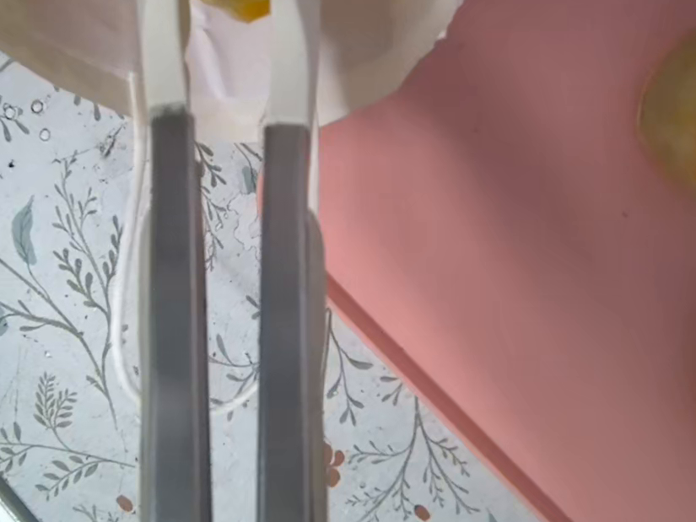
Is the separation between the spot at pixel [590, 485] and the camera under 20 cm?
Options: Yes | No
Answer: No
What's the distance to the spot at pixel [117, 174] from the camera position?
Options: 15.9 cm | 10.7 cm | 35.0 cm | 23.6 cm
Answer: 23.6 cm
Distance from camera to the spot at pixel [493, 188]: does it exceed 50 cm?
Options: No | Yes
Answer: No
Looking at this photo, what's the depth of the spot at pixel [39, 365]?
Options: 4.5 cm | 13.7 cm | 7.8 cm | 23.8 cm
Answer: 23.8 cm
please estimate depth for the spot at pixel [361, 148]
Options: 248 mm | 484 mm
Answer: 248 mm
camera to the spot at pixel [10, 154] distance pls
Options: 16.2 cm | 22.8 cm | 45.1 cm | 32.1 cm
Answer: 22.8 cm
